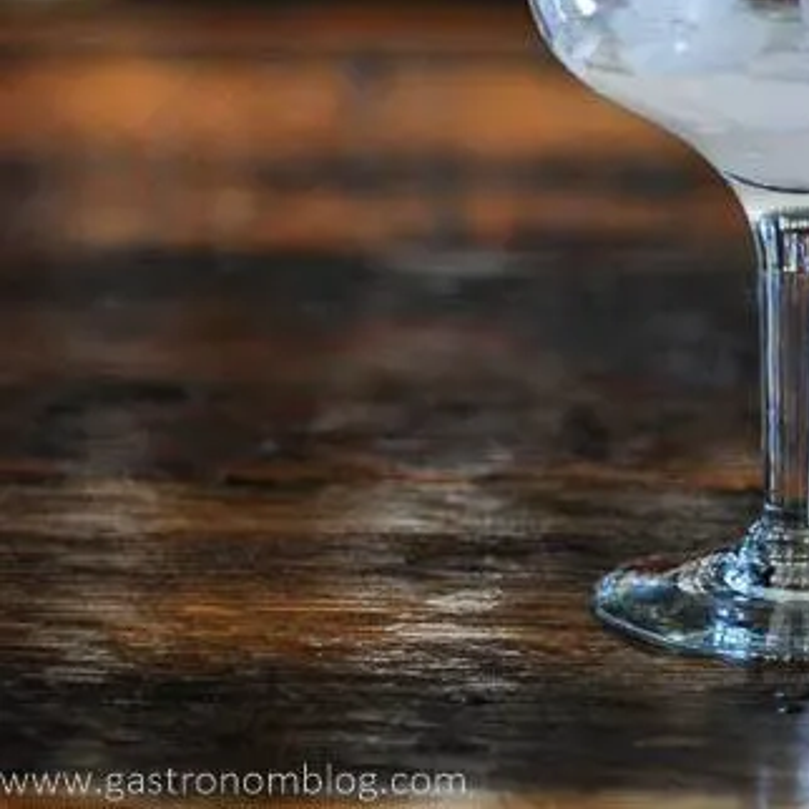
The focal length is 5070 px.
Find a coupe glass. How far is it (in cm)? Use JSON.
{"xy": [800, 139], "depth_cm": 82.4}
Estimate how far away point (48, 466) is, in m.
0.916
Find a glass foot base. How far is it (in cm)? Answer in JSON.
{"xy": [795, 616], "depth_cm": 82.5}
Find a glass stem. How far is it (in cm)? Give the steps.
Pixel: (797, 400)
Edges: (797, 209), (797, 586)
Apparent size = 586 − 209 = 377 px
Actual size ≈ 6.3 cm
Distance = focal length × actual size ÷ apparent size = 5070 × 6.3 ÷ 377 = 84.7 cm
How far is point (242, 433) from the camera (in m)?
0.938
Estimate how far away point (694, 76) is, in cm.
81.4
